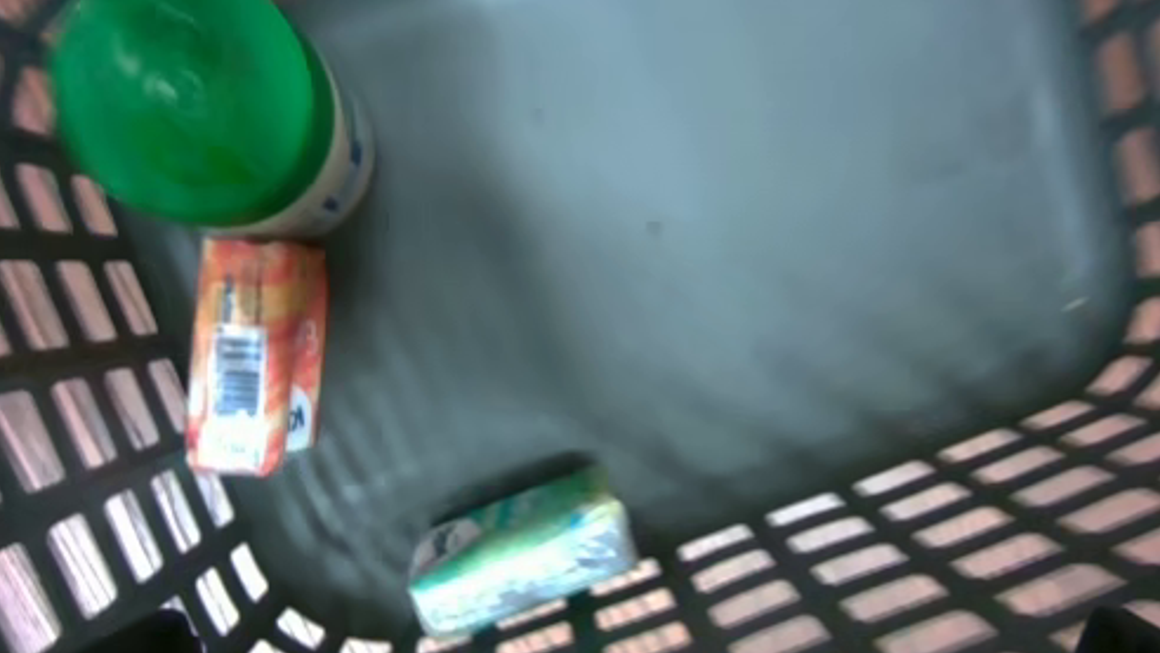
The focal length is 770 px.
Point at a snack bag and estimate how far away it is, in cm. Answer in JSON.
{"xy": [260, 312], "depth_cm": 23.4}
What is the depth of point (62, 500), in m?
0.197
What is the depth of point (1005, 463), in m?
0.273
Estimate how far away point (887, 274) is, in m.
0.304
